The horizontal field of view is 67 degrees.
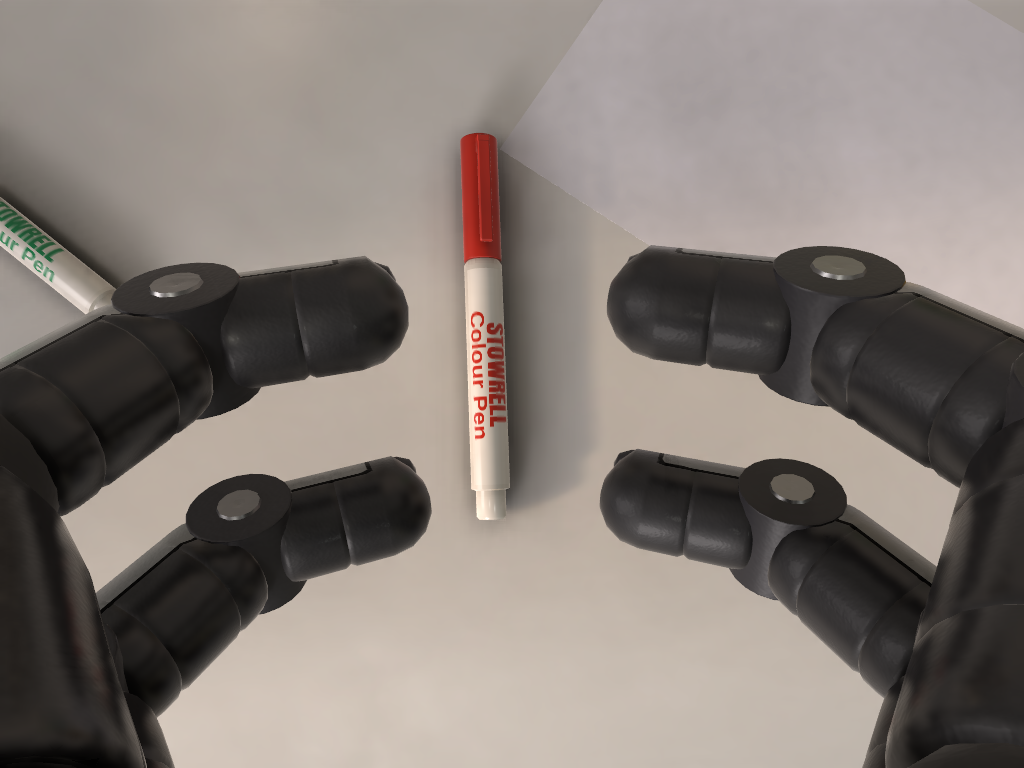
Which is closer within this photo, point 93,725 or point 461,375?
point 93,725

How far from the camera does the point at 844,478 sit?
0.907 feet

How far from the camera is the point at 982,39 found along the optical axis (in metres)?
0.29

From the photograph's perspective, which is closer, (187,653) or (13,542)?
(13,542)

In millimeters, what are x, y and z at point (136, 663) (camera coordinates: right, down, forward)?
(-48, 36, 99)

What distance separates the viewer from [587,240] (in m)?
0.29

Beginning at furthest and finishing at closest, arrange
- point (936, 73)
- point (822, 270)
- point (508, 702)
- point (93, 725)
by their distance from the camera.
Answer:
point (936, 73) → point (508, 702) → point (822, 270) → point (93, 725)

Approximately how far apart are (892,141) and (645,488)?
23.2 cm

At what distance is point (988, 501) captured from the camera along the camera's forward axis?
0.06 metres

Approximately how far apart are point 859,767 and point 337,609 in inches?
7.46

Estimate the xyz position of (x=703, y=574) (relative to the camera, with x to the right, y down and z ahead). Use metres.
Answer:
(0.068, 0.068, 0.274)

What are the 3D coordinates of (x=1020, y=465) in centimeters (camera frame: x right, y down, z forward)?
(4.4, 0.7, 6.6)

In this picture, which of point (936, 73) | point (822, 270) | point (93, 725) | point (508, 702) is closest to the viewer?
point (93, 725)

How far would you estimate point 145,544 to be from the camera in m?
0.28

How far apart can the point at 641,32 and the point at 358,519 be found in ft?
0.80

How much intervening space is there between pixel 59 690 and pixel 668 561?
0.24 metres

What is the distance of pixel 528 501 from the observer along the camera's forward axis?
0.909 ft

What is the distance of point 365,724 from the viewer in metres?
0.27

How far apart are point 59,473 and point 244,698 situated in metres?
0.22

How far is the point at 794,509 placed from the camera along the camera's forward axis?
0.378ft

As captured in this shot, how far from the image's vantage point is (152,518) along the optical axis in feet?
0.91

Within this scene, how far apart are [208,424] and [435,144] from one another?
0.439ft

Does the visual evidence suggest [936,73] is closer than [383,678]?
No
